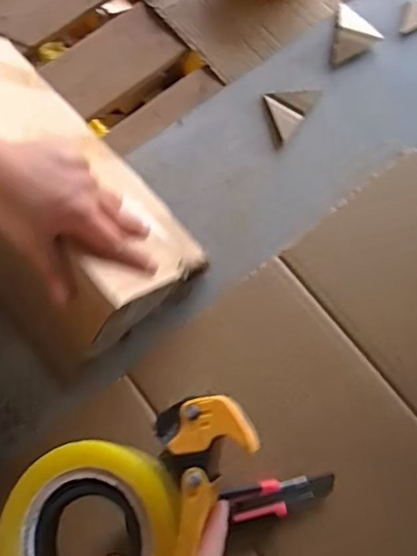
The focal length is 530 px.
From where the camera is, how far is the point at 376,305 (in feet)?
1.844

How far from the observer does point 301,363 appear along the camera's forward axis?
542 millimetres

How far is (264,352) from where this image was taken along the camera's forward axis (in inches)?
21.42

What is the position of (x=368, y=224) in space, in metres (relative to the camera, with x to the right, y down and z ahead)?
(0.166, -0.057, 0.568)

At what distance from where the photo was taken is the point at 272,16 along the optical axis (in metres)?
0.632

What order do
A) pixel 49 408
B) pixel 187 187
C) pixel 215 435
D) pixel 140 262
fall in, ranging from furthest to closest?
pixel 187 187
pixel 49 408
pixel 140 262
pixel 215 435

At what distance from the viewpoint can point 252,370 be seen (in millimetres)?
541

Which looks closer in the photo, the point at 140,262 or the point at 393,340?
the point at 140,262

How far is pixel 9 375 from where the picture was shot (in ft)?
1.707

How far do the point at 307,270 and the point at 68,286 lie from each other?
26.5cm

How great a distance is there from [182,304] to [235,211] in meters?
0.118

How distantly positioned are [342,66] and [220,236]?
0.828 feet

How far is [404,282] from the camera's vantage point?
570 millimetres

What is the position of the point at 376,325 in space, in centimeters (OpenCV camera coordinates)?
(16.9, 4.7, 55.8)

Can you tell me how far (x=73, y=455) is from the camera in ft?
1.174

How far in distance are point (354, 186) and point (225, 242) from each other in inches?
5.95

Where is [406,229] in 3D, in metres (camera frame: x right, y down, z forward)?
(0.207, -0.052, 0.574)

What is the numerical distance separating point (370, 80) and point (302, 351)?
0.329 metres

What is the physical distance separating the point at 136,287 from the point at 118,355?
163 mm

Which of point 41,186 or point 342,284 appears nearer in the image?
point 41,186

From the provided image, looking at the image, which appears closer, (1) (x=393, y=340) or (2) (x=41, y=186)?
(2) (x=41, y=186)

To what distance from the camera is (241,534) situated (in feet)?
1.650

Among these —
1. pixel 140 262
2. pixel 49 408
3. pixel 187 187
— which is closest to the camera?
pixel 140 262
